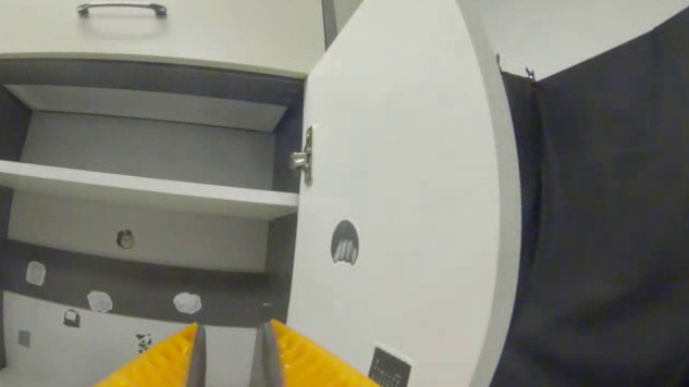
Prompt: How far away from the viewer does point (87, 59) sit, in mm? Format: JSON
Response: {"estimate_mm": 277}

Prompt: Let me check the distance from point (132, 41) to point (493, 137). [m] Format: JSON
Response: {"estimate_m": 0.364}

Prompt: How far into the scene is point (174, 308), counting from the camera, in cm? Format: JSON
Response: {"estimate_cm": 51.4}

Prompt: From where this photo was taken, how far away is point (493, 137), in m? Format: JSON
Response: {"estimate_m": 0.125}

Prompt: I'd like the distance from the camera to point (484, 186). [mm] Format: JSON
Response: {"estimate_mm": 128}

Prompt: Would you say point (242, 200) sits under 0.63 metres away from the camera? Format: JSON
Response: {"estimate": true}

